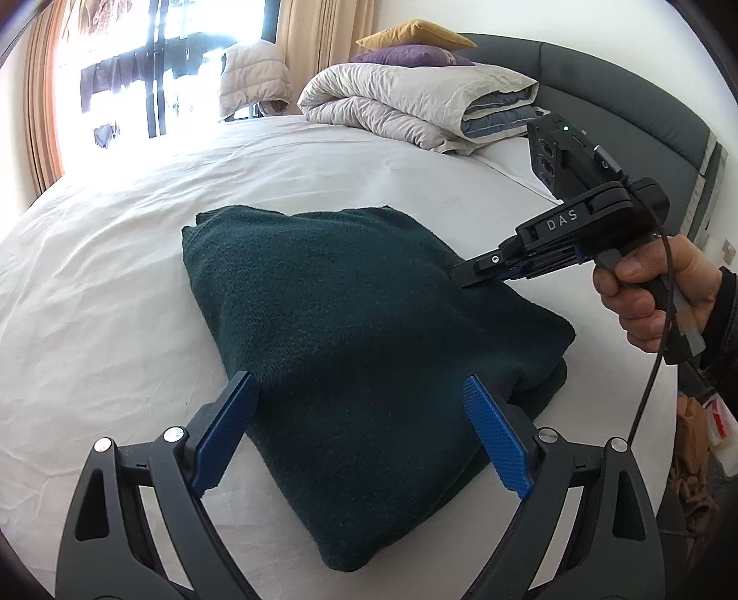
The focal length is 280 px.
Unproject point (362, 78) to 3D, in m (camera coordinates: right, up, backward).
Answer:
(0.008, 0.939, -0.967)

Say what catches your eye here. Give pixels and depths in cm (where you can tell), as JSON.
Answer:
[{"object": "puffy jacket", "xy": [252, 79], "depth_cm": 139.2}, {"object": "dark green knitted garment", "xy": [351, 337]}, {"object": "white bed", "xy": [116, 259]}, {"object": "grey headboard", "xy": [623, 93]}, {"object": "rolled duvet", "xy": [415, 106], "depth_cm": 88.2}]

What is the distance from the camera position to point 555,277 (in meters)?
0.338

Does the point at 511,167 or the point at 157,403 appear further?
the point at 511,167

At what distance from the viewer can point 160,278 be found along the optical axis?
0.243 m

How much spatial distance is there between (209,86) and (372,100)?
7.906 ft

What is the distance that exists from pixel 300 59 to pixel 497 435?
2.365 metres

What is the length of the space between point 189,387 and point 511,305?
248 mm

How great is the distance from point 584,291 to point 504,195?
1.212 ft

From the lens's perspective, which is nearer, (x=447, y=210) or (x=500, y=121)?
(x=447, y=210)

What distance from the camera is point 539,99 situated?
934 millimetres

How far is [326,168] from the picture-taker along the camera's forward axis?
1.799 feet

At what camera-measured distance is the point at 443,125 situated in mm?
855

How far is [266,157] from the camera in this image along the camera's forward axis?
60.0 cm

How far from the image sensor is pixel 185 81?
6.300ft

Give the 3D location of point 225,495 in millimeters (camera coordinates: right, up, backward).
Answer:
(-75, -109, -115)

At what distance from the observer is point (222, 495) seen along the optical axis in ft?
0.378

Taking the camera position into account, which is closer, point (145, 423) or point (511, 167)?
point (145, 423)
